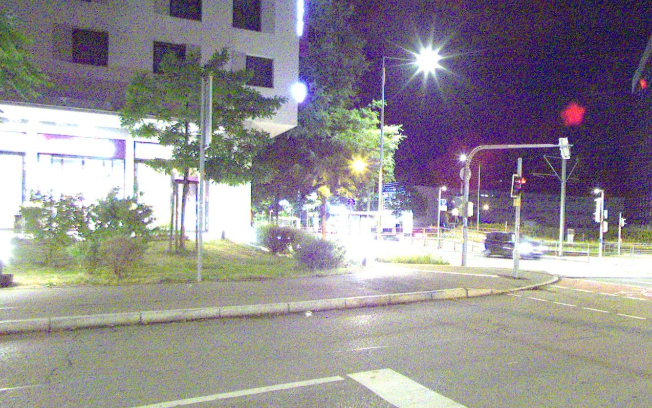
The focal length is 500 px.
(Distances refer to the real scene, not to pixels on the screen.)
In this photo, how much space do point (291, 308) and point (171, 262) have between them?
496 cm

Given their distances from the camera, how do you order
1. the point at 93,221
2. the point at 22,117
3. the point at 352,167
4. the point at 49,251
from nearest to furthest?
the point at 93,221 → the point at 49,251 → the point at 22,117 → the point at 352,167

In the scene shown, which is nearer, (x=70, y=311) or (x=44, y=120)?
(x=70, y=311)

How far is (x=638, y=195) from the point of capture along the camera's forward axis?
237 ft

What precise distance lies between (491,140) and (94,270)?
58.7 ft

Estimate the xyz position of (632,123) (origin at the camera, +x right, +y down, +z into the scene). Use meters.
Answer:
(48.56, -12.24, 77.62)

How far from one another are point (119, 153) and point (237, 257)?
30.6 feet

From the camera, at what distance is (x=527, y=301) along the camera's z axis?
9403 millimetres

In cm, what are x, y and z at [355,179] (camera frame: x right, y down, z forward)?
(188, -144, 3190)

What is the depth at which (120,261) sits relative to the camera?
9455 millimetres

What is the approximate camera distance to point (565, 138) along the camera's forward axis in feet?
80.8

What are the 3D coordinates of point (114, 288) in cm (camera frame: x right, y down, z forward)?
(-339, 132, 826)

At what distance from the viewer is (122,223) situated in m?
11.4

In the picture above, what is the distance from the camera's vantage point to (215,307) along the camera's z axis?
293 inches

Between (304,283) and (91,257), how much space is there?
13.5 ft

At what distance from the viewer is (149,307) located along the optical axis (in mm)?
7044

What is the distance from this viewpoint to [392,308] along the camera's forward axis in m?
8.28

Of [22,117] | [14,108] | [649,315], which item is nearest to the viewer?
[649,315]

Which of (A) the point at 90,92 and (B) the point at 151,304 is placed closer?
(B) the point at 151,304

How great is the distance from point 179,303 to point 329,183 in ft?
96.8

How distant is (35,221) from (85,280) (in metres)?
3.10

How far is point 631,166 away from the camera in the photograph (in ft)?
254
